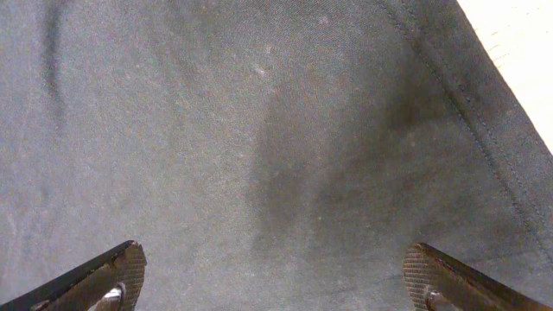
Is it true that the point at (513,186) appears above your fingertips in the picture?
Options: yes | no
yes
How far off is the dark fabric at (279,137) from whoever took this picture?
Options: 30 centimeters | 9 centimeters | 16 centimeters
16 centimeters
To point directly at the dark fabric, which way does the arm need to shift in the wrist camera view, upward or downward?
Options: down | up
up
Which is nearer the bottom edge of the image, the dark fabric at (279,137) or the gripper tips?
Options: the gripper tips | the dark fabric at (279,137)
the gripper tips
